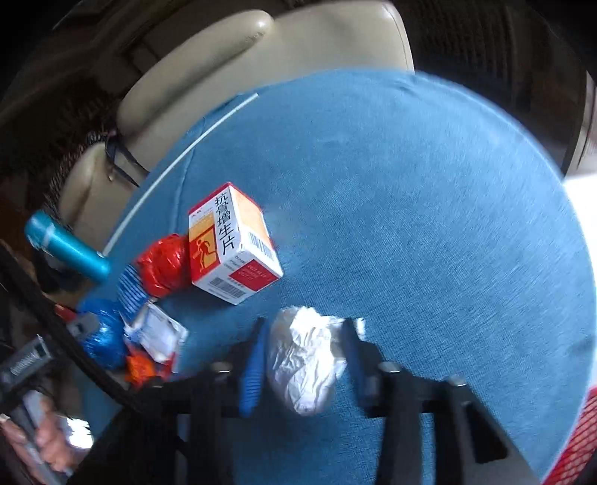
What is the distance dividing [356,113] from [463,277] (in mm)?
224

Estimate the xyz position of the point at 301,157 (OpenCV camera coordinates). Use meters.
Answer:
(-0.001, -0.110, 0.223)

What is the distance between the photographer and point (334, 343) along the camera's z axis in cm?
10.1

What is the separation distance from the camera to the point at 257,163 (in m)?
0.254

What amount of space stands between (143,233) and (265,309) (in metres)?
0.308

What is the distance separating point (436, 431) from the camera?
52 millimetres

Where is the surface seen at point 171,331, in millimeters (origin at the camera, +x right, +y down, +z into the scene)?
(-117, 62, 174)

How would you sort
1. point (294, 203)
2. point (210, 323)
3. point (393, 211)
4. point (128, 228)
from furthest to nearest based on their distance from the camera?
point (128, 228) → point (294, 203) → point (210, 323) → point (393, 211)

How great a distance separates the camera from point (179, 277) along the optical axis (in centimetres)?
18.2

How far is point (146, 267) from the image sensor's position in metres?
0.182

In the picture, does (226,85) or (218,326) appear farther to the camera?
(226,85)

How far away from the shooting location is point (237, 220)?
0.146 m

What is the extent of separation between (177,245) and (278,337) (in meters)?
0.129

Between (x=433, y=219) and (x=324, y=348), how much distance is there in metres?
0.110

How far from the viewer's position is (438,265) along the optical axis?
122 millimetres

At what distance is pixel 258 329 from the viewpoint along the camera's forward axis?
0.339 ft

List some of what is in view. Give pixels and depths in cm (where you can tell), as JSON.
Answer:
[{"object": "red basket", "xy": [576, 436]}, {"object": "white crumpled wad", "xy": [303, 358], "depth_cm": 9.4}, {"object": "closed medicine box", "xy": [232, 242], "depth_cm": 13.5}]

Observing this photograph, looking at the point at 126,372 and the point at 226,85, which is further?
the point at 226,85
